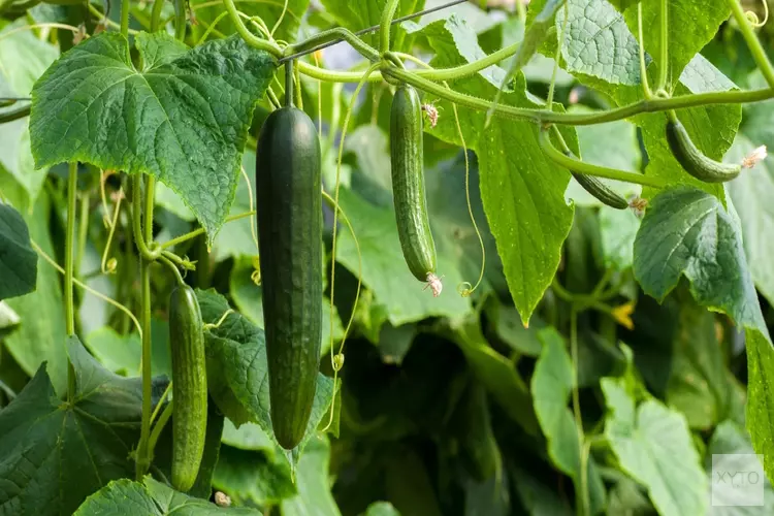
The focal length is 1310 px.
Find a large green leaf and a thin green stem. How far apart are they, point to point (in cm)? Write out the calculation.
Large green leaf: pixel (508, 172), depth ≈ 132.2 cm
Thin green stem: pixel (144, 314), depth ≈ 123.2 cm
Offset in the image plane ≈ 37.7 cm
Depth offset = 132.2 - 123.2 = 9.0 cm
Total distance = √(offset in the image plane² + depth offset²) = √(37.7² + 9.0²) = 38.8 cm
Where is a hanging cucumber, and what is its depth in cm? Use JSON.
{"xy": [290, 264], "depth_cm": 103.4}
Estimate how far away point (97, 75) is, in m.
1.070
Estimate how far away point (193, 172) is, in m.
1.024
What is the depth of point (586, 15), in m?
1.164
